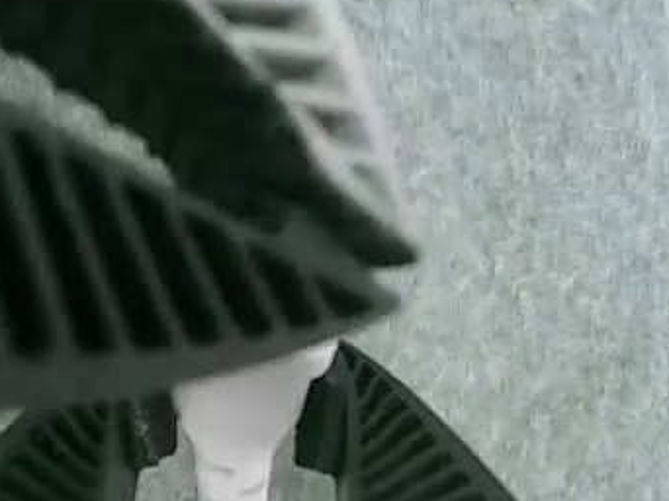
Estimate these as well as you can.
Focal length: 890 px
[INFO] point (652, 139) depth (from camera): 369 millimeters
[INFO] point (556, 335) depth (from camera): 349 millimeters
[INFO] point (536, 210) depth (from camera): 343 millimeters
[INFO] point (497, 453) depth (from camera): 338 millimeters
